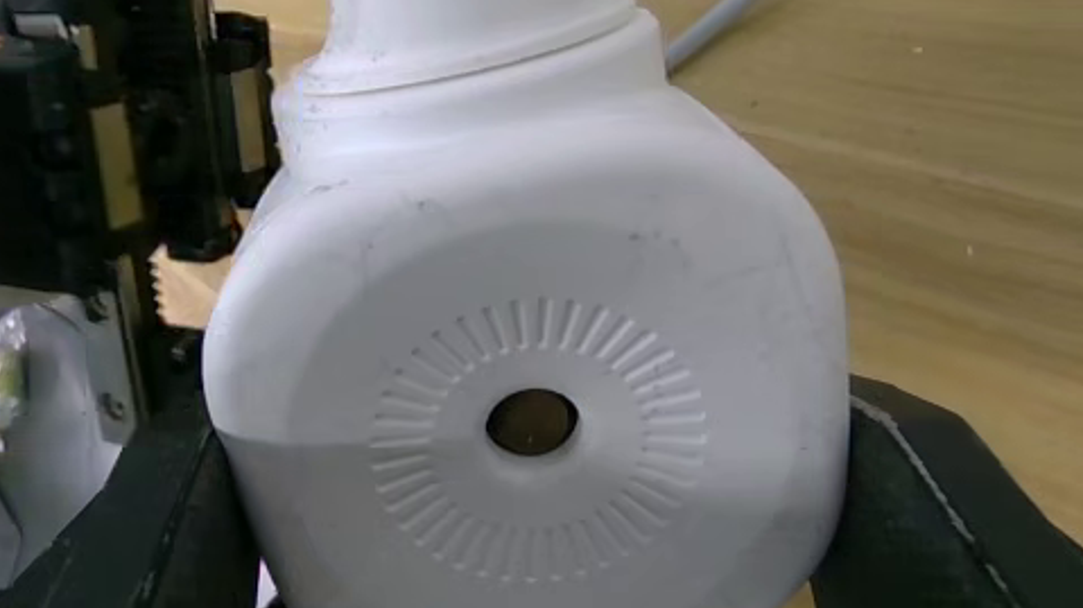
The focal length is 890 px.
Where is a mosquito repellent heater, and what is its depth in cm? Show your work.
Pixel: (530, 417)
Endpoints: (206, 355), (819, 224)
Apparent size = √((819 − 206)² + (355 − 224)²) = 627 px
Physical size ≈ 5.3 cm
Distance from the camera = focal length × physical size ÷ apparent size = 890 × 5.3 ÷ 627 = 7.5 cm
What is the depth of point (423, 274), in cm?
7.2
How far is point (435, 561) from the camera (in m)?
0.08
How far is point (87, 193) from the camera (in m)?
0.13
